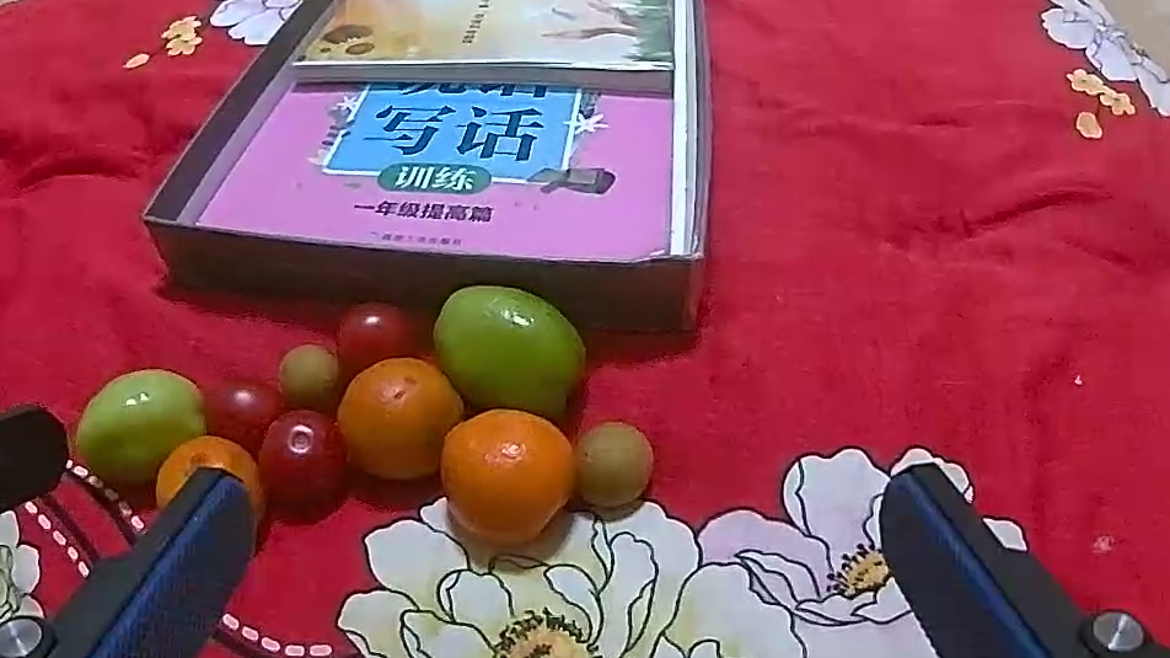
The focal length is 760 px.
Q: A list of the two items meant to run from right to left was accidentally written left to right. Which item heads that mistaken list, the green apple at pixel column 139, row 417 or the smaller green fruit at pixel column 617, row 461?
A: the green apple
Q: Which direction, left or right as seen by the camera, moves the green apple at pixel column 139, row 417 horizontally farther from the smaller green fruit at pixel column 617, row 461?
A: left
